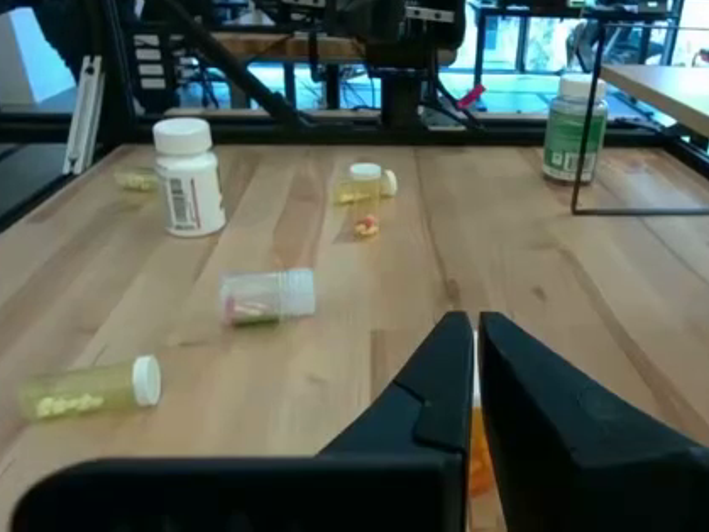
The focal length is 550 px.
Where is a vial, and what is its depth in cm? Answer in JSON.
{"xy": [117, 387], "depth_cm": 29.1}
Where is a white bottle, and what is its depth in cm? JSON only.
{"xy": [185, 156], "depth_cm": 45.2}
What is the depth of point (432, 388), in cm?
7.2
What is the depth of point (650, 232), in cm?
52.5
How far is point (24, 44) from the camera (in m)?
3.29
